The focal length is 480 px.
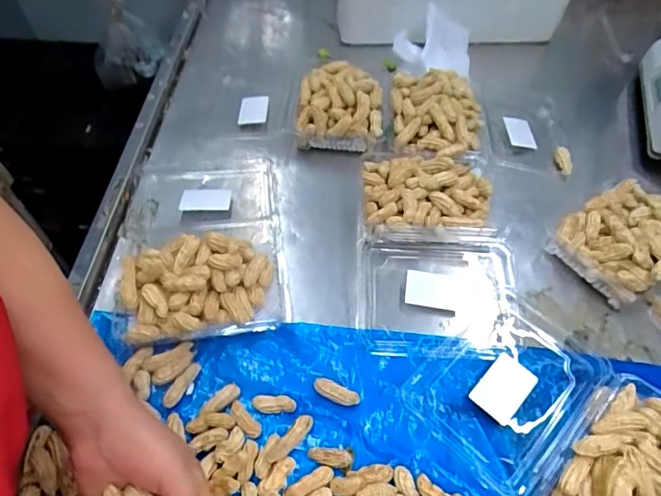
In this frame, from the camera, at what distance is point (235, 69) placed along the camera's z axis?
0.79m

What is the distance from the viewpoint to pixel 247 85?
0.76m

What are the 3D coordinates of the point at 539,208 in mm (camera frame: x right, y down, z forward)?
(275, -52, 625)

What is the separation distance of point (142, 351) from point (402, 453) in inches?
10.39

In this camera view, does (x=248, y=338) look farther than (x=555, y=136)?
No

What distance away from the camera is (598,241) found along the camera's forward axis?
0.52 metres

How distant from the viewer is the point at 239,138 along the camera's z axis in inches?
26.27

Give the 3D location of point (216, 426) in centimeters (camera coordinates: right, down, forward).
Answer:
(-10.2, 16.0, 42.7)

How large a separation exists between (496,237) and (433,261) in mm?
74

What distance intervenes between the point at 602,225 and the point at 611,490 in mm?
295

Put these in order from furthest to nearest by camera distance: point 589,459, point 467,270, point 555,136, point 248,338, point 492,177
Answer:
point 555,136 → point 492,177 → point 467,270 → point 248,338 → point 589,459

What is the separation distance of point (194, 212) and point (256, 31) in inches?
15.93

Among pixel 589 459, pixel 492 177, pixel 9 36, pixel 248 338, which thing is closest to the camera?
pixel 589 459

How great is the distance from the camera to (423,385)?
17.77 inches

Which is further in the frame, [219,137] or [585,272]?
[219,137]

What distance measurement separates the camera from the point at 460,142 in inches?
23.64

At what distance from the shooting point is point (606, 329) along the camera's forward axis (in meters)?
0.51

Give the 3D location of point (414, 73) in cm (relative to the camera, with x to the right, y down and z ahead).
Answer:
(12.5, -25.9, 70.7)

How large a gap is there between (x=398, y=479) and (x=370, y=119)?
17.69 inches

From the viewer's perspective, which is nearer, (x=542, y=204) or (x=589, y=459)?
(x=589, y=459)

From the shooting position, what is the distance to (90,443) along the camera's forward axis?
0.32 metres

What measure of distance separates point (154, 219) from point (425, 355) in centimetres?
35.3

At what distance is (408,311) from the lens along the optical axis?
506 millimetres
